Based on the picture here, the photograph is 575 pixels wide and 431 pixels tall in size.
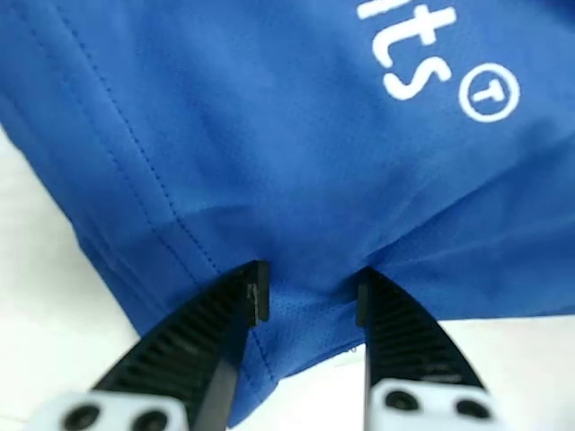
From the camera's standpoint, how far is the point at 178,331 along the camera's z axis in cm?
9.6

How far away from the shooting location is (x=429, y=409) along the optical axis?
0.238 feet

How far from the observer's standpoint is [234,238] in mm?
119

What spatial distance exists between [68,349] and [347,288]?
99 millimetres

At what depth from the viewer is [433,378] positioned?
82 mm

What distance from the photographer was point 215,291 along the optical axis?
11.2cm

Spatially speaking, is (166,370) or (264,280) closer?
(166,370)

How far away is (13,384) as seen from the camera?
147 millimetres

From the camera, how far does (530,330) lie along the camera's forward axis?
0.148m

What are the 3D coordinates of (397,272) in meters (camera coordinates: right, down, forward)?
(0.036, 0.019, 0.131)

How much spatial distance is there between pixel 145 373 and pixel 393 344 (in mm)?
54

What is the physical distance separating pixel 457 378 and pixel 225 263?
2.70 inches

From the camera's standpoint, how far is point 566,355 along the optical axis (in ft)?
0.499

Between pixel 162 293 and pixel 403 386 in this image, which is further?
pixel 162 293

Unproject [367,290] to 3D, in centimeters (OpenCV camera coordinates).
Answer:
(2.3, 2.1, 11.6)

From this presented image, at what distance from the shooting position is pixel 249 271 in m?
0.119

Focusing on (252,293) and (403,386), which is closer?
(403,386)

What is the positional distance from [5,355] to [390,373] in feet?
0.441

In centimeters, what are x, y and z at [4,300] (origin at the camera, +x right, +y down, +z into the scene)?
(-9.3, 2.8, 13.3)

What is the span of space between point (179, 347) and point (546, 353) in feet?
0.451

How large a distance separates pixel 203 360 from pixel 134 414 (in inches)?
0.76
